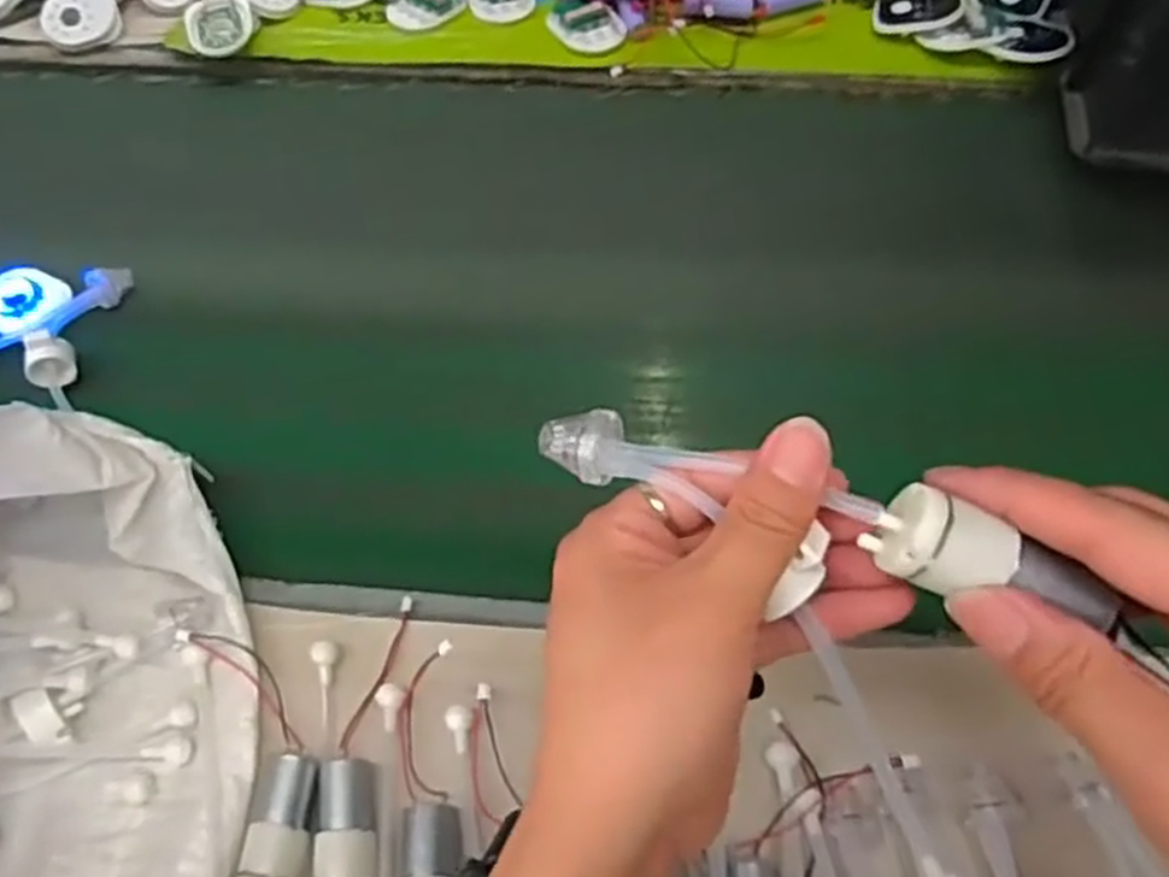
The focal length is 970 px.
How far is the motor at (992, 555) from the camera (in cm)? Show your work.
Edges: (877, 518), (1121, 621)
True size ≈ 7.2 cm
Apparent size = √((1121 − 877)² + (621 − 518)²) = 265 px
Distance = focal length × true size ÷ apparent size = 970 × 7.2 ÷ 265 = 26.4 cm
